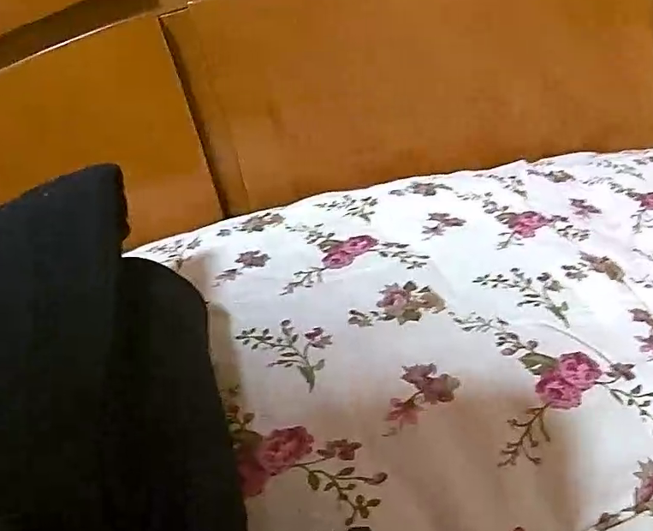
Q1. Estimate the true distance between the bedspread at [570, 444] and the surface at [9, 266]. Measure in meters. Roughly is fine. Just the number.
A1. 0.18

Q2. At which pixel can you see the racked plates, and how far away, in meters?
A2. Not in the image.

